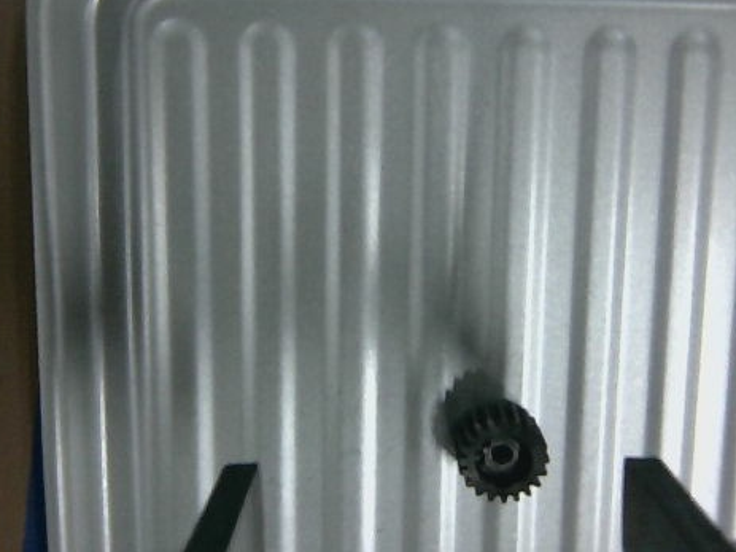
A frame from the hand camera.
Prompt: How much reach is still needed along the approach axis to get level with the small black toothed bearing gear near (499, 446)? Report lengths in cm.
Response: 1.8 centimeters

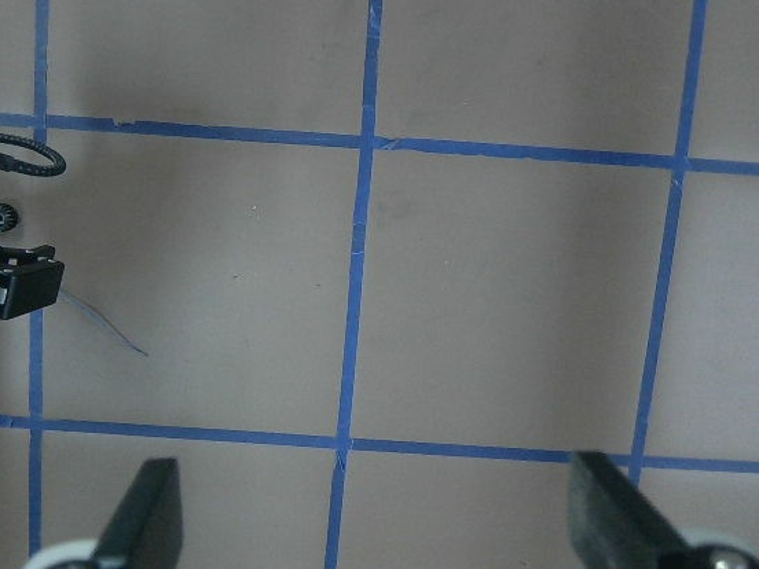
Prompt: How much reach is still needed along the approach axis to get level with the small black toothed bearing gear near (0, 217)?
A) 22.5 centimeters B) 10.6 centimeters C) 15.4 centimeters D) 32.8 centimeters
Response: D) 32.8 centimeters

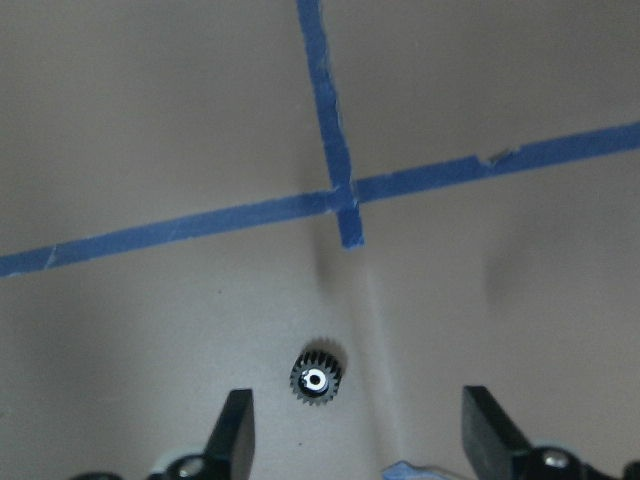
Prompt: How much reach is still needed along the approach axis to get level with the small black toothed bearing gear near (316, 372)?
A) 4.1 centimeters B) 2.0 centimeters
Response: A) 4.1 centimeters

